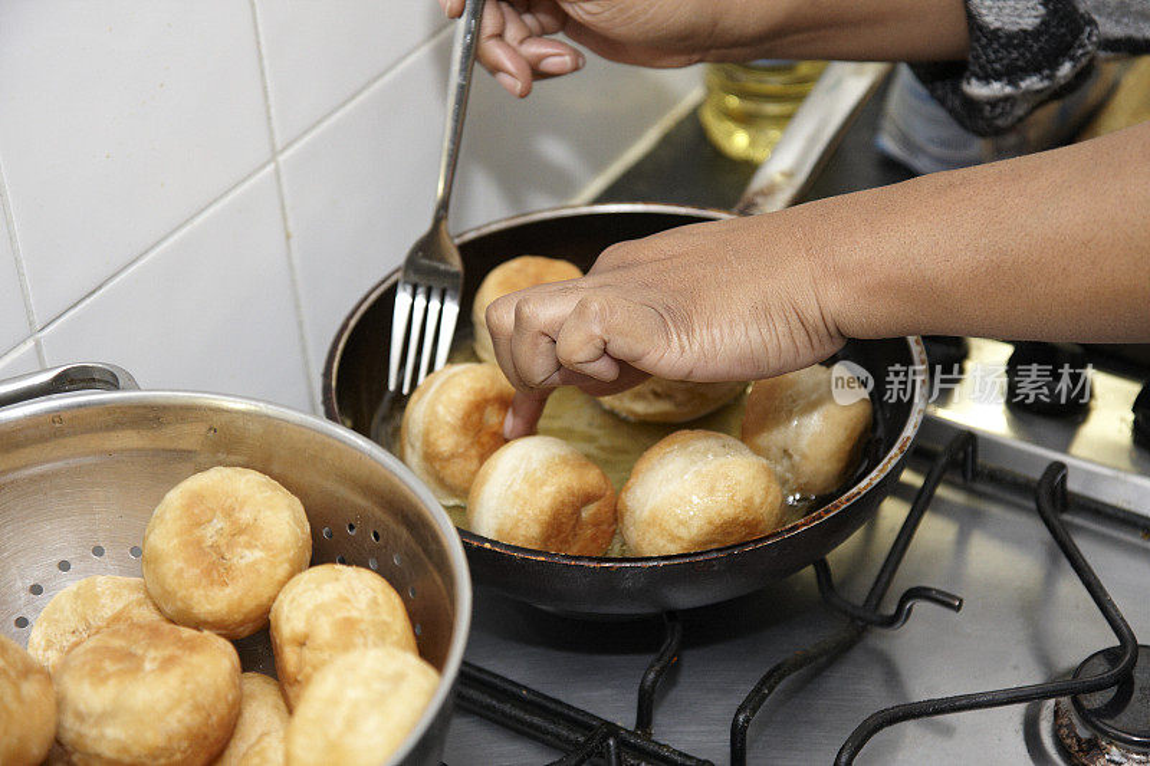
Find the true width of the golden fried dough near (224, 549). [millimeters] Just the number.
60
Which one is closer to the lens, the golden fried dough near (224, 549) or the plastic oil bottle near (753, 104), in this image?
golden fried dough
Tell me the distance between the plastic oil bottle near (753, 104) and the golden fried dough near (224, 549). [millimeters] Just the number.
577
